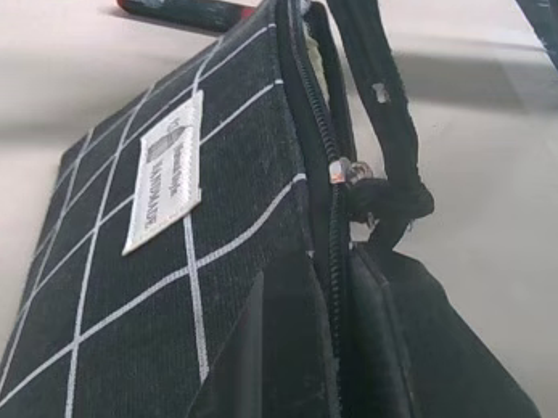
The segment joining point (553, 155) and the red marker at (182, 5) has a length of 23.2cm.
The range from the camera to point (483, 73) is 36.7cm.
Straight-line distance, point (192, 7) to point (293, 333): 35.4cm.
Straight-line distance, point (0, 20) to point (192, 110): 30.1cm.
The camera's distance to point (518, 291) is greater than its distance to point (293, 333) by 15.9cm.
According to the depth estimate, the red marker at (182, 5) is 39.3cm from the camera.
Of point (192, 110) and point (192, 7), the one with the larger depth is point (192, 7).
